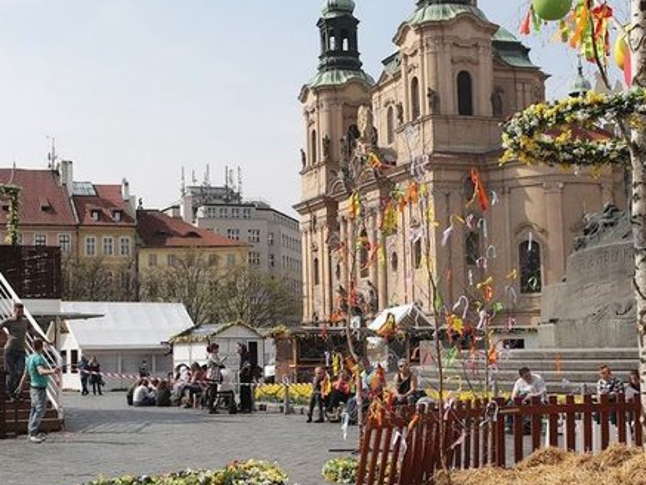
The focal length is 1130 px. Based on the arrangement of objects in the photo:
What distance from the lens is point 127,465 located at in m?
16.9

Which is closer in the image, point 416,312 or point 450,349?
point 450,349

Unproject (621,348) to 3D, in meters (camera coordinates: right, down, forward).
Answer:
(6.34, 2.27, 24.98)

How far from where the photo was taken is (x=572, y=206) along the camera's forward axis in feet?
253

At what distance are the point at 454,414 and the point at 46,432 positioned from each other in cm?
1191

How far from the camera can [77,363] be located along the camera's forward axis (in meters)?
49.4

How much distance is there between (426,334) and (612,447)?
1358 inches

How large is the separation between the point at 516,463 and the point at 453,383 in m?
16.2

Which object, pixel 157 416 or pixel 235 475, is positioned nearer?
pixel 235 475

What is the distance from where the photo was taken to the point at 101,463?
56.0ft

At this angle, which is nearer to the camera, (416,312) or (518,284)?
(416,312)

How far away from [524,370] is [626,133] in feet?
33.5

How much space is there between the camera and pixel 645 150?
1298cm

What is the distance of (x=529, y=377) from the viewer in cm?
2182

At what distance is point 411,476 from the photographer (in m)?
12.2

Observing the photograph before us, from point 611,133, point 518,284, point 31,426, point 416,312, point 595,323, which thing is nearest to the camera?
point 611,133

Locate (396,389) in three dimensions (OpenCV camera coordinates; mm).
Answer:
(1310, 2649, 20594)

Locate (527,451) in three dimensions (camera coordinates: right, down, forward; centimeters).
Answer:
(297, 307, 1697)

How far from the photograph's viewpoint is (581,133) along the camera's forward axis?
14027mm

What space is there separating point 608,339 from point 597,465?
47.9ft

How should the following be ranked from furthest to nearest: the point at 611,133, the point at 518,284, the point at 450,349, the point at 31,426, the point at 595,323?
the point at 518,284
the point at 595,323
the point at 31,426
the point at 611,133
the point at 450,349

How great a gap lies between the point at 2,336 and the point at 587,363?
1284 centimetres

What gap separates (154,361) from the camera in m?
57.1
